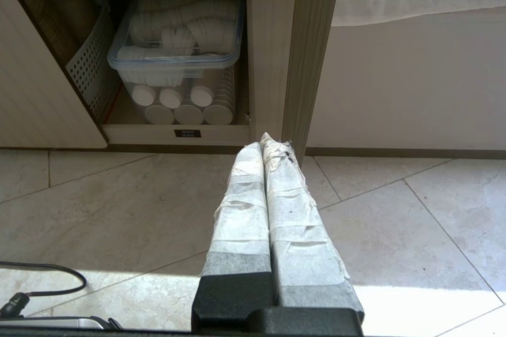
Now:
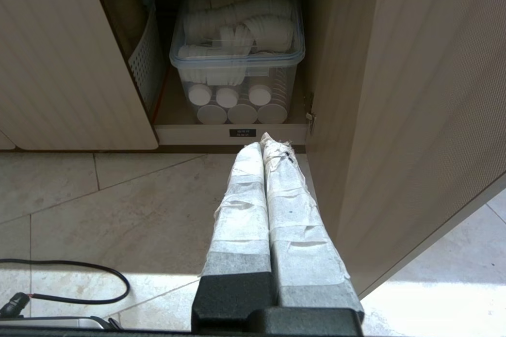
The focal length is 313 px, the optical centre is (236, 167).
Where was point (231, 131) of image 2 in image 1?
[176, 132]
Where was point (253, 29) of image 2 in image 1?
[194, 31]
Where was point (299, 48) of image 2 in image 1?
[233, 50]
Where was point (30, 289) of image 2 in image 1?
out of view
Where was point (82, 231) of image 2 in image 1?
[27, 227]
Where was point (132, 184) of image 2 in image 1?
[82, 182]
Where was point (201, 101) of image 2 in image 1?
[145, 101]
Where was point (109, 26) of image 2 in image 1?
[34, 28]
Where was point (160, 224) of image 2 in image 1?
[103, 222]
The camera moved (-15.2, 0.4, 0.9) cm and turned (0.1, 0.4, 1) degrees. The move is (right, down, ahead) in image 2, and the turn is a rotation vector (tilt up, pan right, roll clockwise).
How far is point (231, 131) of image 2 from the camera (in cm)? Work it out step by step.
Same point in image 1: (176, 132)
Lens distortion: small
With the camera's turn undone = (176, 132) rotated by (-0.1, -0.4, -1) degrees = (173, 134)
Parallax in x = 173 − 231 = -58 px
Pixels from centre = 173 − 236 = -63 px
Depth = (focal length × move right − pixels from centre × move ahead) ÷ parallax = (313 × (-15.2) − (-63) × 0.9) ÷ (-58) = (-4757.6 − (-56.7)) ÷ (-58) = -4700.9 ÷ (-58) = 81.0 cm
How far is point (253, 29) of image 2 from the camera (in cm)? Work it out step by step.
Same point in image 1: (194, 31)
Lens distortion: small
With the camera's turn undone = (194, 31) rotated by (-0.1, -0.4, -1) degrees = (189, 32)
Parallax in x = 189 − 253 = -64 px
Pixels from centre = 189 − 236 = -47 px
Depth = (focal length × move right − pixels from centre × move ahead) ÷ parallax = (313 × (-15.2) − (-47) × 0.9) ÷ (-64) = (-4757.6 − (-42.3)) ÷ (-64) = -4715.3 ÷ (-64) = 73.7 cm
